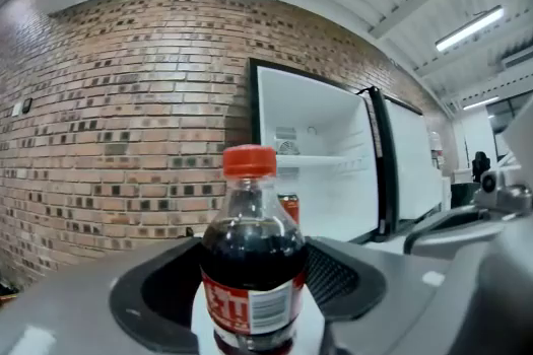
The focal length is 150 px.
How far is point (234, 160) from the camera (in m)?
0.091
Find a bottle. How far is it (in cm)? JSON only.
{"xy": [254, 253], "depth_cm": 7.7}
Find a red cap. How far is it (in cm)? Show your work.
Pixel: (242, 160)
Edge pixels: (223, 161), (275, 161)
Size in the image = 275 - 223 = 52 px
Actual size ~ 3.2 cm
Distance from the camera = focal length * actual size / size in the image = 150 * 3.2 / 52 = 9.2 cm
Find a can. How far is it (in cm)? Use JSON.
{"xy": [289, 200], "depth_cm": 36.3}
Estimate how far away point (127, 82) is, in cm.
58.5
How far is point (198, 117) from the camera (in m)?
0.656
